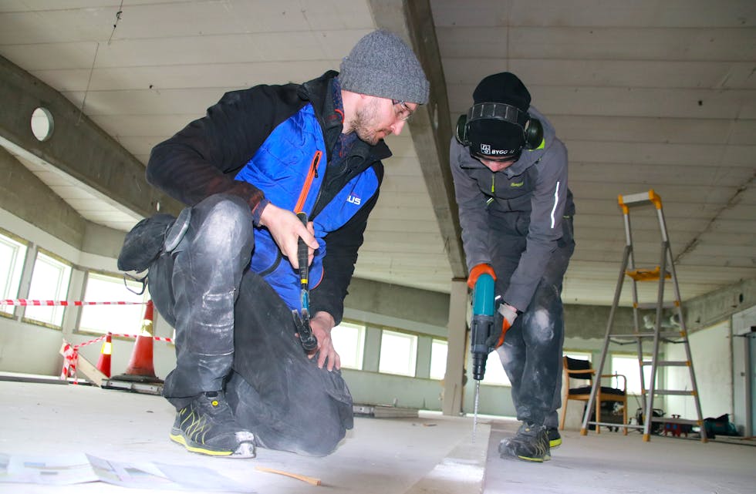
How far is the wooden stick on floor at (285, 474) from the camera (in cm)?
108.6
